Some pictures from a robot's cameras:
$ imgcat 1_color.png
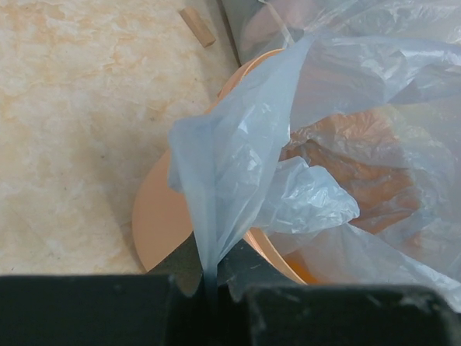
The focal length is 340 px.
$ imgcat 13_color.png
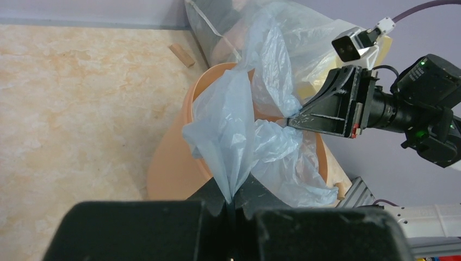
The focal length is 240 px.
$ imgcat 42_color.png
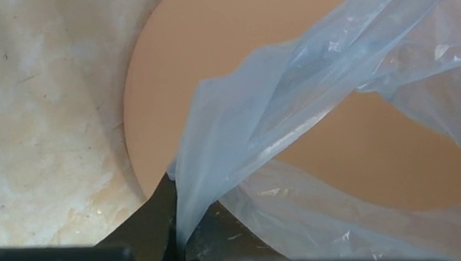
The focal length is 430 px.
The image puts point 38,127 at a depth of 23.0 centimeters.
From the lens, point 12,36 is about 21.4 centimeters away.
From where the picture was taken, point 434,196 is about 15.5 centimeters away.
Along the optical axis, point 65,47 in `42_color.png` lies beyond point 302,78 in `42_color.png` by 10.0 centimeters.
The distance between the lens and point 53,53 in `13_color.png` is 46.6 centimeters.
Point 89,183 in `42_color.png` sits 25.8 centimeters from the camera.
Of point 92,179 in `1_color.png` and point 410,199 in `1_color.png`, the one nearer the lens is point 410,199 in `1_color.png`.
